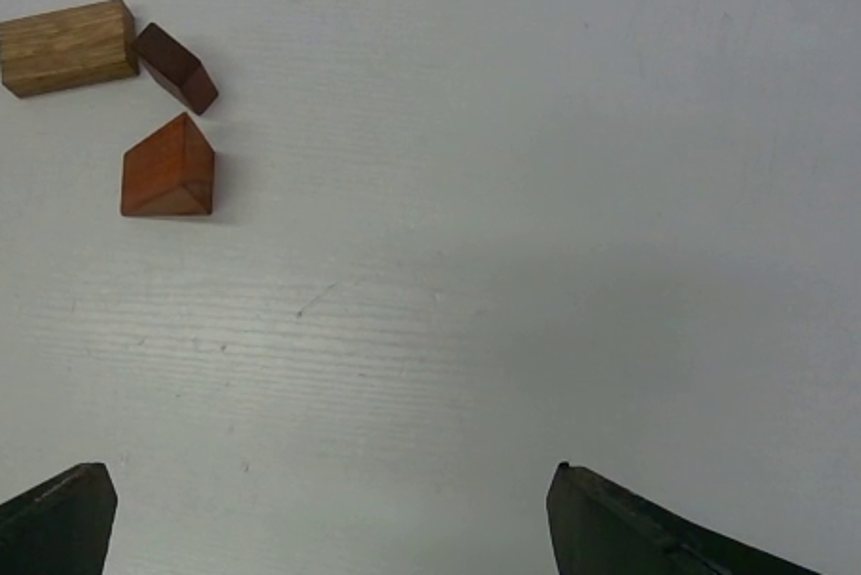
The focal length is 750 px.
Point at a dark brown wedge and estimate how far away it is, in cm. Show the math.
Location: (177, 67)
Opposite edges: (139, 32), (210, 103)
Size in the image = √((210 - 139)² + (103 - 32)²) = 100 px
True size ≈ 3.9 cm
Depth = focal length · true size / size in the image = 750 · 3.9 / 100 = 29.2 cm
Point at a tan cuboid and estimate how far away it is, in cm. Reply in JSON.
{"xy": [69, 48], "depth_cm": 32.4}
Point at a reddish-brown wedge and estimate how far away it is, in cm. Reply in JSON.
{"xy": [171, 169], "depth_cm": 29.5}
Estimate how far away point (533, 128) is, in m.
0.311
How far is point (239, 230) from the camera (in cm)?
32.2
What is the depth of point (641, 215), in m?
0.302
